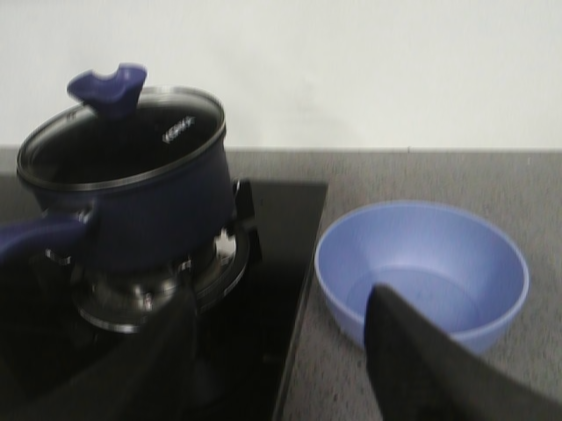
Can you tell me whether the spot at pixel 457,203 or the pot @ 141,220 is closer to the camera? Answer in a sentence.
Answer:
Of the spot at pixel 457,203 and the pot @ 141,220, the camera is closer to the pot @ 141,220.
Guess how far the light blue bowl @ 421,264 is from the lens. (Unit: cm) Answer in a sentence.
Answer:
As far as I can tell, the light blue bowl @ 421,264 is 38.5 cm from the camera.
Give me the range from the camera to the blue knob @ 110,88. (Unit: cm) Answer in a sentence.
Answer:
From the viewpoint of this photo, the blue knob @ 110,88 is 34.6 cm away.
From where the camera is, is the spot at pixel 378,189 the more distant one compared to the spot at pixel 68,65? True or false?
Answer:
False.
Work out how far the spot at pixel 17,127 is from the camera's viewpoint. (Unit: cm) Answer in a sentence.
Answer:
The camera sees the spot at pixel 17,127 at a depth of 73.7 cm.
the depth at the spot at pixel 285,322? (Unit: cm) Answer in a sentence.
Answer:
The depth of the spot at pixel 285,322 is 37.2 cm.
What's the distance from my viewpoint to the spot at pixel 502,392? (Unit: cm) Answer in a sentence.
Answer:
The spot at pixel 502,392 is at a depth of 6.7 cm.
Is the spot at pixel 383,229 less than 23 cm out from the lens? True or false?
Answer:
False.
